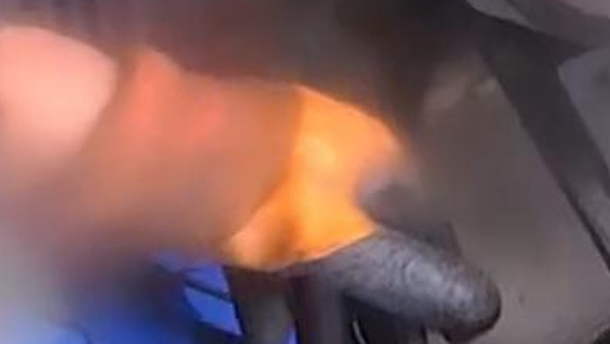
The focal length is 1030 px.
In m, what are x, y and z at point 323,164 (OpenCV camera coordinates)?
(0.006, -0.002, 0.316)

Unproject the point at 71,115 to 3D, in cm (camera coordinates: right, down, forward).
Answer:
(-6.6, -1.6, 30.6)

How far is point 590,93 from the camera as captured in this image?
44.6cm

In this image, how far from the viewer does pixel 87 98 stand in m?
0.307

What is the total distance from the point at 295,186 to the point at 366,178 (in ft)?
0.104

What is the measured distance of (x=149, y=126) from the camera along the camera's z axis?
307mm

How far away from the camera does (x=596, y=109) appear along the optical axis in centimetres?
44.4

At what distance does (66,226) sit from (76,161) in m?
0.020

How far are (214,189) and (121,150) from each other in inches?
1.13

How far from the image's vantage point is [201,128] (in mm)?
309

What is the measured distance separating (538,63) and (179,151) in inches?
9.31

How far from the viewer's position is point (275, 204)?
307 millimetres

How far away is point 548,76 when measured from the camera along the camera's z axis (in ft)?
1.586

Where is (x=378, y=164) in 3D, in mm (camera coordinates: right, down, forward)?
(24, -3, 340)

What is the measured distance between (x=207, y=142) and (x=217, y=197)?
1.6 cm

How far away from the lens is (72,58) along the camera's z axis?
310 millimetres

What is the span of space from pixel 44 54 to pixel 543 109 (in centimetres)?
26.0

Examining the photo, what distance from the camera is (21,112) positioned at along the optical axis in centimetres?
30.5
